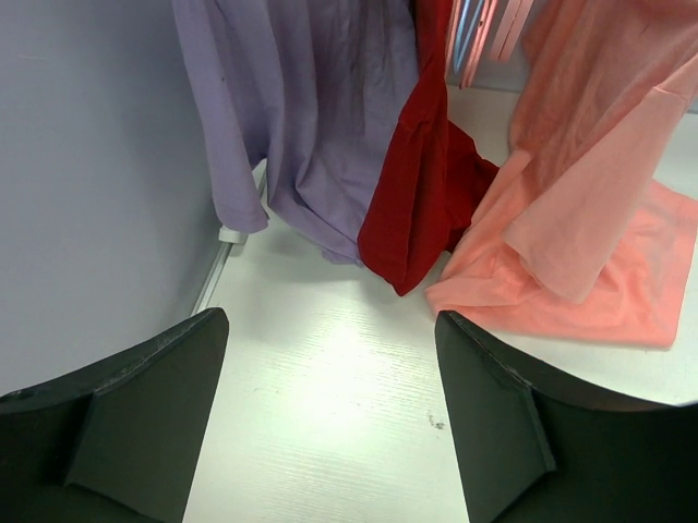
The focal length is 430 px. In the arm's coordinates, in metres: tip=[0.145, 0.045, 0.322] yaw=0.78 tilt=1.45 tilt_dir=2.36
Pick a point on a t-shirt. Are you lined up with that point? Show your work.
T-shirt: pixel (589, 218)
Where the gripper would land if it went straight down: (348, 458)
Error right in the image ≈ 0.197 m
Error up in the image ≈ 0.152 m
Image right, in the arm's axes = (cos(yaw), sin(yaw)) = (cos(0.78), sin(0.78)) = (0.711, 0.703)
Image up, in the arm's axes = (-sin(yaw), cos(yaw)) = (-0.703, 0.711)
Move = error right * image right + error up * image up = 0.197 * (0.711, 0.703) + 0.152 * (-0.703, 0.711) = (0.033, 0.247) m
New position = tip + move = (0.145, 0.045) + (0.033, 0.247) = (0.178, 0.292) m
Length of the move = sqrt(0.033^2 + 0.247^2) = 0.249 m
Lined up (within 0.02 m)? 0.249 >= 0.02, so no
